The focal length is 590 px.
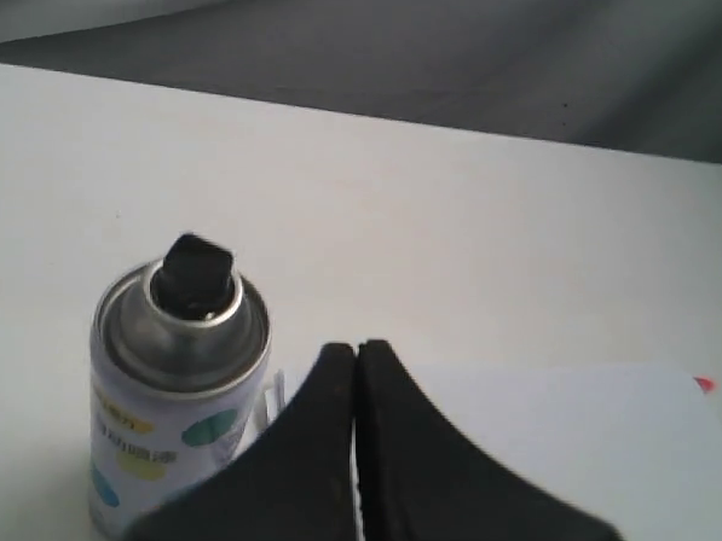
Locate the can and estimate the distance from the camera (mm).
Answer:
(171, 402), 189 mm

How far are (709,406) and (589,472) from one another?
137 millimetres

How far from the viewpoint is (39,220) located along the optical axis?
0.382 metres

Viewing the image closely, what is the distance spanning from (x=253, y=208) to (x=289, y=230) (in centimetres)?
3.3

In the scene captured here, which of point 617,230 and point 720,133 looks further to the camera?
point 720,133

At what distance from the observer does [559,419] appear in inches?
15.79

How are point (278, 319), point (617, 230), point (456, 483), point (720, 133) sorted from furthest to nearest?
1. point (720, 133)
2. point (617, 230)
3. point (278, 319)
4. point (456, 483)

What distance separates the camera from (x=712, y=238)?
61.1 cm

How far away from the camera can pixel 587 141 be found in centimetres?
108.5

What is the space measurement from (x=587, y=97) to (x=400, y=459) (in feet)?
3.431

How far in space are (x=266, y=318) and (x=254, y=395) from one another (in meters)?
0.028

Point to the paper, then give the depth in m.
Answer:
(535, 457), 0.376 m

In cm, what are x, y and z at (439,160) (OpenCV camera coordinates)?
(7.5, -10.5, 56.2)

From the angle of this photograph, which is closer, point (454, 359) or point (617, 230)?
point (454, 359)

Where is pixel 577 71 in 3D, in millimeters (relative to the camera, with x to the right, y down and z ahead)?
(345, -318, 953)

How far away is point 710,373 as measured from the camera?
475mm

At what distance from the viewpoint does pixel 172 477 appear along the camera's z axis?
0.737ft

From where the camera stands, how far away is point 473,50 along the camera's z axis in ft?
2.884

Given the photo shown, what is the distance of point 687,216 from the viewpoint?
0.624 metres
